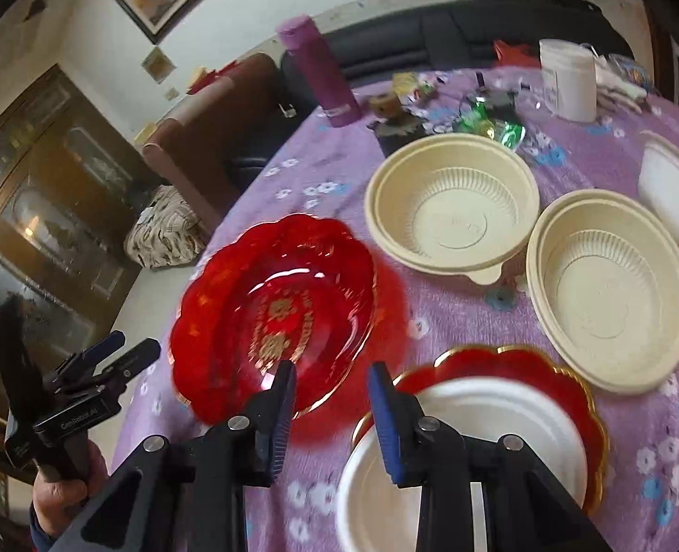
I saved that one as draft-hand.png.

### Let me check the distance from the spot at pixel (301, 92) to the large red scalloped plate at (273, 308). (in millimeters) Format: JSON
{"result_mm": 1480}

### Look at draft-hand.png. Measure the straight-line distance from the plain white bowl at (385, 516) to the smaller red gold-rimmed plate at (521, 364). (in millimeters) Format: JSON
{"result_mm": 125}

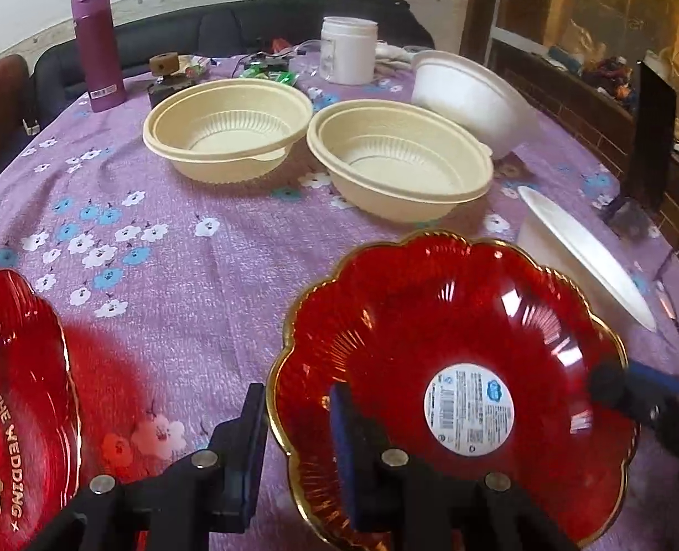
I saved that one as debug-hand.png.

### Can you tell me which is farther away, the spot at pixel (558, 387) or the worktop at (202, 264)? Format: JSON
{"result": "worktop at (202, 264)"}

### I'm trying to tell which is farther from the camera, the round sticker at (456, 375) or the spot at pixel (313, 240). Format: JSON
{"result": "spot at pixel (313, 240)"}

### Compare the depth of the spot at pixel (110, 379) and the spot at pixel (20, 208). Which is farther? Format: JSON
{"result": "spot at pixel (20, 208)"}

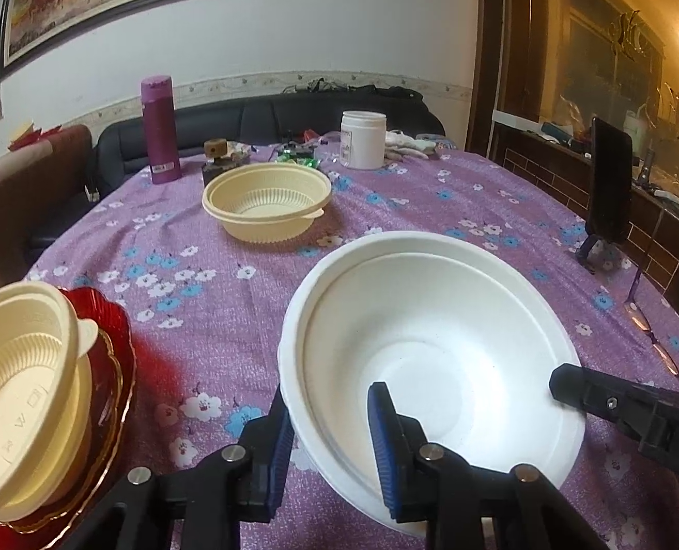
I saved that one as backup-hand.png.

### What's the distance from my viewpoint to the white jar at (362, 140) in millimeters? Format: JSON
{"result_mm": 547}

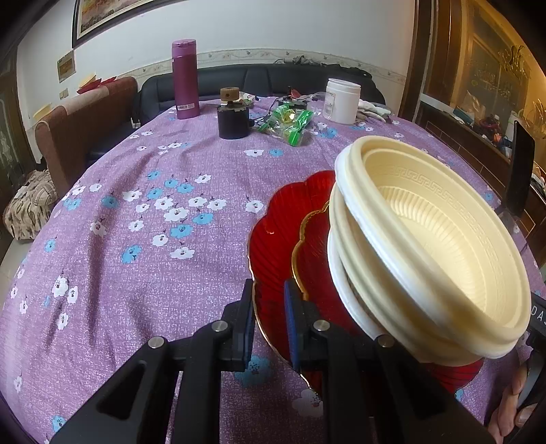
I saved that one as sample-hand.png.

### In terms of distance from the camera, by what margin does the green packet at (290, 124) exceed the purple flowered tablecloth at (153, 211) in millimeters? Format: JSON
{"result_mm": 115}

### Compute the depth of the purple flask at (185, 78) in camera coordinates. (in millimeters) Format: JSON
{"result_mm": 383}

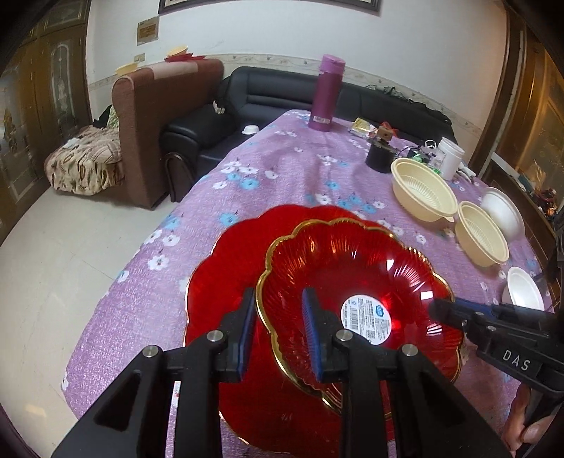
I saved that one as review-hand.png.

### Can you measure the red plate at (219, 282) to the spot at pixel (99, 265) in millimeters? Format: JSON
{"result_mm": 1337}

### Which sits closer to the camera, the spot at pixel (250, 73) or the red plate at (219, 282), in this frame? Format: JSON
{"result": "red plate at (219, 282)"}

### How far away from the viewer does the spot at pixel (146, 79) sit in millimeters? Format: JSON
{"result_mm": 728}

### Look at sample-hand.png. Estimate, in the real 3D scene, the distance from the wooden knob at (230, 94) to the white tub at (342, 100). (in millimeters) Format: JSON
{"result_mm": 265}

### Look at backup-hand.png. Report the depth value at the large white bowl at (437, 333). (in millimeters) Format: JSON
{"result_mm": 178}

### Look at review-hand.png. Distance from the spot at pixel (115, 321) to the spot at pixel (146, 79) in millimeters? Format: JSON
{"result_mm": 1205}

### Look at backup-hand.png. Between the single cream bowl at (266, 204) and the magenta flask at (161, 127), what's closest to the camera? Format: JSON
{"result": "single cream bowl"}

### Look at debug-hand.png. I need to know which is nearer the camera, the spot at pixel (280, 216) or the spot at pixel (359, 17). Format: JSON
{"result": "spot at pixel (280, 216)"}

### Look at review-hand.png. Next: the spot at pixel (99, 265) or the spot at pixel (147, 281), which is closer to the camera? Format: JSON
{"result": "spot at pixel (147, 281)"}

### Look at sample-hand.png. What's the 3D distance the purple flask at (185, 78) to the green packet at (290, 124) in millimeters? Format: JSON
{"result_mm": 315}

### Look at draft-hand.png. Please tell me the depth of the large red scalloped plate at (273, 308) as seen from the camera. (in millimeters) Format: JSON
{"result_mm": 279}

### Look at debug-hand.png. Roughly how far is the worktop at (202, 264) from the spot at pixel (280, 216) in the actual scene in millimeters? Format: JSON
{"result_mm": 69}

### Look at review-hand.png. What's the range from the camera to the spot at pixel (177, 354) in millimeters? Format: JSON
{"result_mm": 69}

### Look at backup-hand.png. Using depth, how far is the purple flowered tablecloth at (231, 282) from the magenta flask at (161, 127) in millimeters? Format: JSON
{"result_mm": 437}

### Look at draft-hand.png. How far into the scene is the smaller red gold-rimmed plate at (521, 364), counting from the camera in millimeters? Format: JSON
{"result_mm": 146}

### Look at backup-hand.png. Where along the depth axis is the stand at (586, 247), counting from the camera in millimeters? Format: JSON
{"result_mm": 349}

